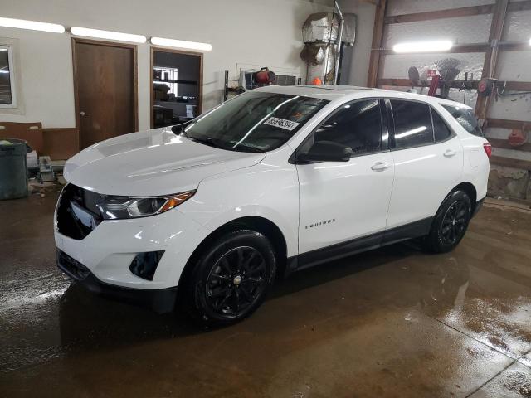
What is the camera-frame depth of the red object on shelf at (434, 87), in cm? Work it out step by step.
Edge pixels: (437, 75), (431, 96)
Actual span parallel to the image plane ≈ 38.4 cm
Span in pixels = √((437 − 431)² + (96 − 75)²) = 22 px
Focal length ≈ 420 px
Depth = focal length × actual span / span in pixels = 420 × 38.4 / 22 = 733.1 cm
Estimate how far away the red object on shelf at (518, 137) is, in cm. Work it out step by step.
Edge pixels: (507, 138), (526, 138)
Actual span parallel to the image plane ≈ 32.7 cm
Span in pixels = 526 − 507 = 19 px
Depth = focal length × actual span / span in pixels = 420 × 32.7 / 19 = 722.8 cm
